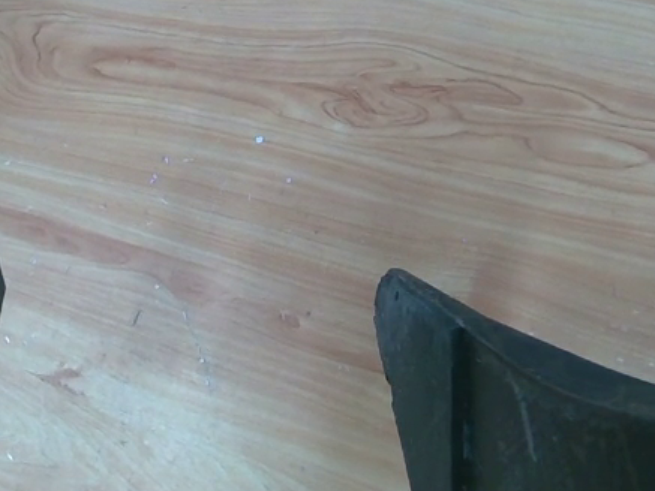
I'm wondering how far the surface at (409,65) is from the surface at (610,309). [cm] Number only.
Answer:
12.7
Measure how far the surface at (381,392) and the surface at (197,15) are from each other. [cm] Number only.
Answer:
19.9
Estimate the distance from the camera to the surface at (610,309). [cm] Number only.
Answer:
26.5
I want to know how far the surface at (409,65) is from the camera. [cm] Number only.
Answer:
29.2
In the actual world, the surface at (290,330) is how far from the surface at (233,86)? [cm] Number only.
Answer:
11.8
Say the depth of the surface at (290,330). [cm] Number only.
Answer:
28.0
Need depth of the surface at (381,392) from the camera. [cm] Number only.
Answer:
27.0
